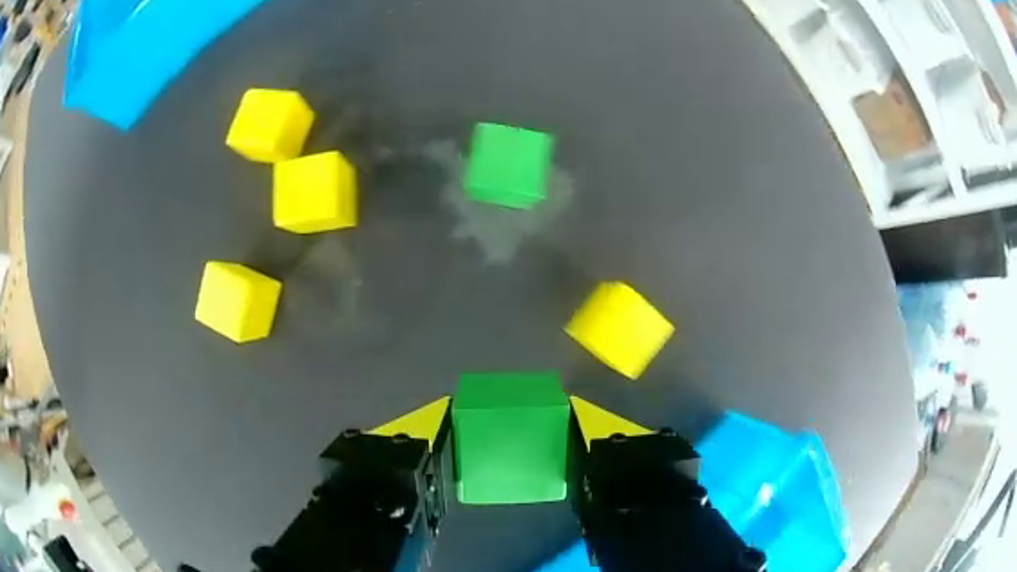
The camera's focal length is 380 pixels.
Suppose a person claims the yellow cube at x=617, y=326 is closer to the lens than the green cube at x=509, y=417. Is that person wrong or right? wrong
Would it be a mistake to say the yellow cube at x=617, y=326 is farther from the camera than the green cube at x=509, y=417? no
